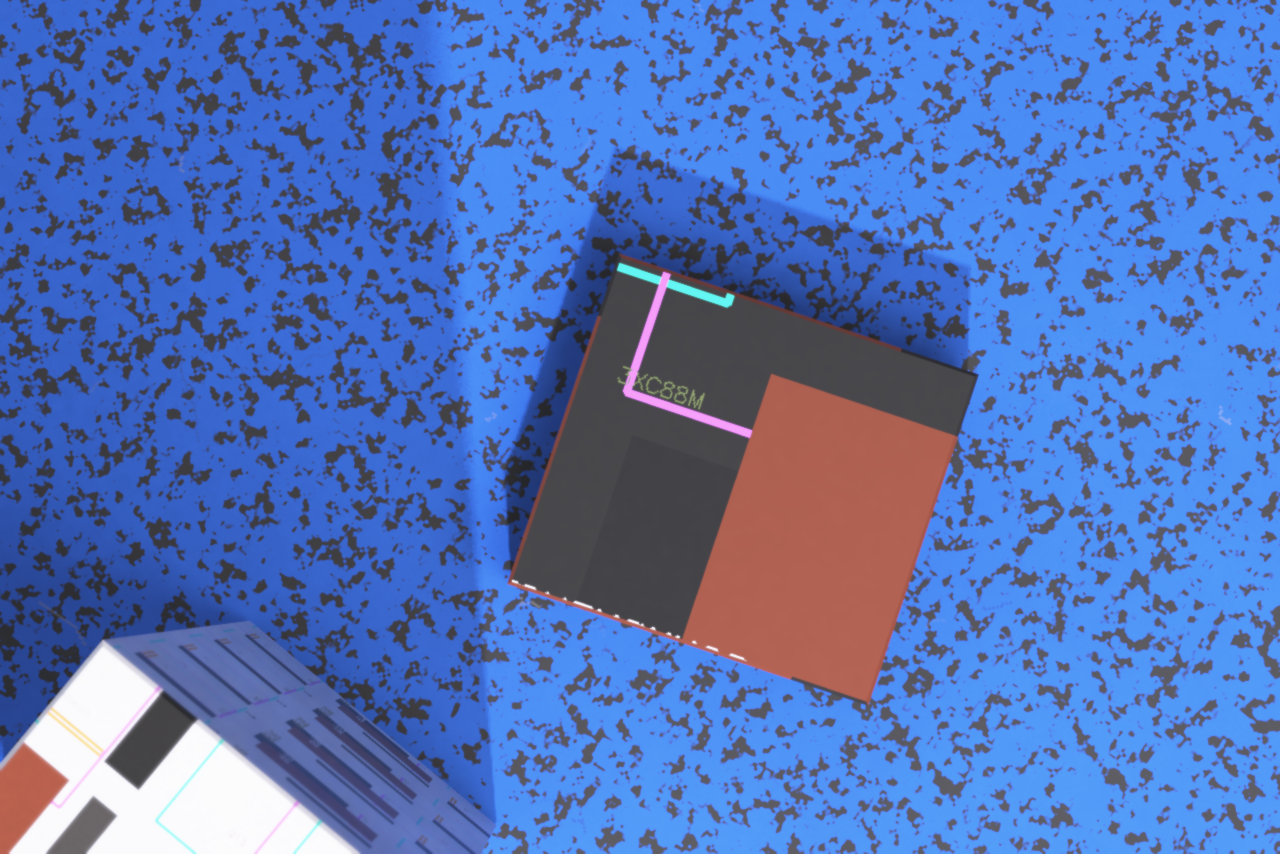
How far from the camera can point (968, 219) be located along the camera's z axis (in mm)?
786

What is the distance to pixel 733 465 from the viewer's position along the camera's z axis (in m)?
0.76

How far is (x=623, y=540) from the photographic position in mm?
756

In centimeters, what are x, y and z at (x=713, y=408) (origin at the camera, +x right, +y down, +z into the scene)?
(1.5, -0.4, 75.7)

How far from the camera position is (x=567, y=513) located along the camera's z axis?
75.6 cm

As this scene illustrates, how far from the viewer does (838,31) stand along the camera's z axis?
0.79 m

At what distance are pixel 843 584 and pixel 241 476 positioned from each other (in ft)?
0.44

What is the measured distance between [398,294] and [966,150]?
12.8 centimetres

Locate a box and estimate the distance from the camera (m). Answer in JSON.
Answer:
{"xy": [743, 479], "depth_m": 0.756}

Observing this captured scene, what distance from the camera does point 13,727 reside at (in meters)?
0.78

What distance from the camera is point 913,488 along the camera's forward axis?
75.6cm

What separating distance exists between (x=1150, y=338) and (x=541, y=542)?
0.14 metres

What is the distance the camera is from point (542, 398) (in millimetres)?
785

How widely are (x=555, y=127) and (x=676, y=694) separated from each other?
0.13 meters

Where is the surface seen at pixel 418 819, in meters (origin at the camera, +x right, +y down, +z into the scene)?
(-0.041, 0.074, 0.673)
